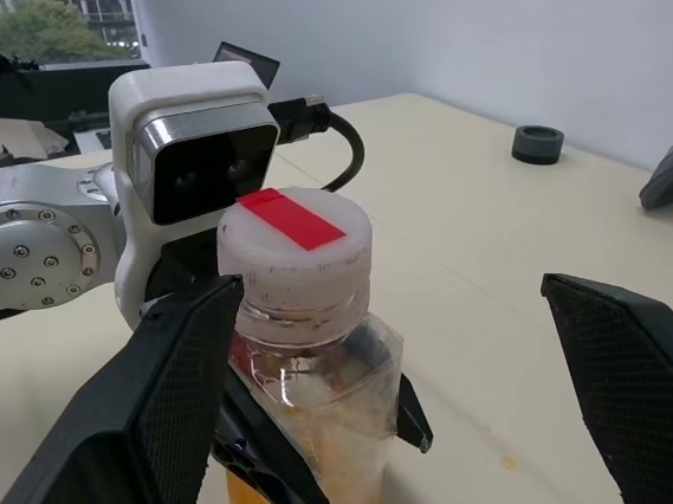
Which of these is closer to the viewer: the point at (x=138, y=357) or the point at (x=529, y=137)?

point at (x=138, y=357)

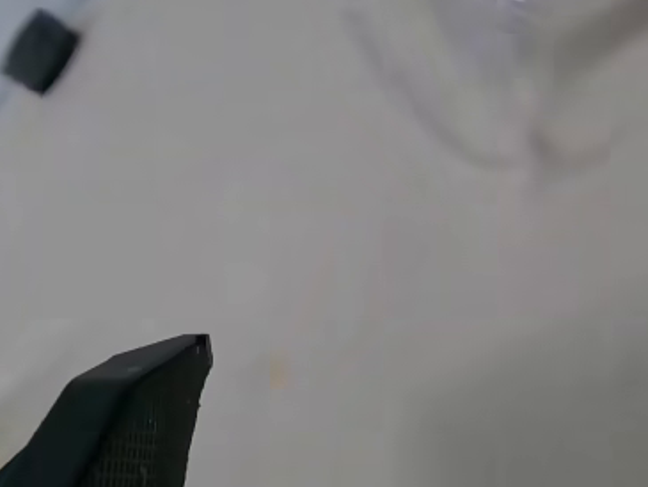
Which of these is closer to the viewer: the point at (x=71, y=463) or the point at (x=521, y=134)?

point at (x=71, y=463)

